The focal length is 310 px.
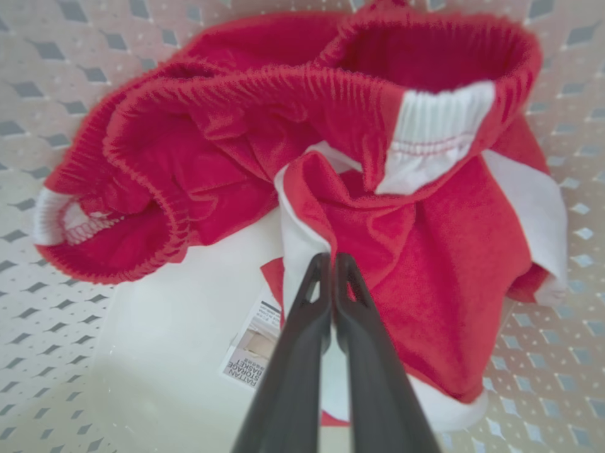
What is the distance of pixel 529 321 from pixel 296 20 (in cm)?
16.0

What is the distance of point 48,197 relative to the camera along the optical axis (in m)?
0.12

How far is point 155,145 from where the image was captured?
13.5cm

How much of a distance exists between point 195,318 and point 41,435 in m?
0.10

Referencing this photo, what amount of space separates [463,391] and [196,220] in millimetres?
144

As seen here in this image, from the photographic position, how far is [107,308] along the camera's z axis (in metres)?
0.20

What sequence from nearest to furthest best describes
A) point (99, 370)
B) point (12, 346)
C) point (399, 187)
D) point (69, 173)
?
point (399, 187)
point (69, 173)
point (12, 346)
point (99, 370)

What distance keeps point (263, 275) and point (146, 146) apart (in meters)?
0.09

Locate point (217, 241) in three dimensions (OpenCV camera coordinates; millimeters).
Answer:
(-46, 9, 175)

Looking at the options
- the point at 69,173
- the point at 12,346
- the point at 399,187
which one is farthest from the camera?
the point at 12,346

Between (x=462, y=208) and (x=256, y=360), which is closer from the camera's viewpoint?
(x=462, y=208)

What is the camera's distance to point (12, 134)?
0.11 m

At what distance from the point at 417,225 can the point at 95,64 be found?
13.2cm

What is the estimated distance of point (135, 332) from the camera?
7.94 inches

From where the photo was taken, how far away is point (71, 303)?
171mm

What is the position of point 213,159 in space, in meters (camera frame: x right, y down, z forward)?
(-0.042, -0.032, 0.152)

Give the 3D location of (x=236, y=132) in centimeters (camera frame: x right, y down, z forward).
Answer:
(-2.7, -3.9, 13.2)

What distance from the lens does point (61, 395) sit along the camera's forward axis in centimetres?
18.2

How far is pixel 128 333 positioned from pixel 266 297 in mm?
96

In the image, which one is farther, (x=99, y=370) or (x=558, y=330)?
(x=99, y=370)

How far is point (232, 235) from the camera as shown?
0.18m

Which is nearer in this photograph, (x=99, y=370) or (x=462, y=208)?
(x=462, y=208)

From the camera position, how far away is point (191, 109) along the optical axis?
0.12 meters
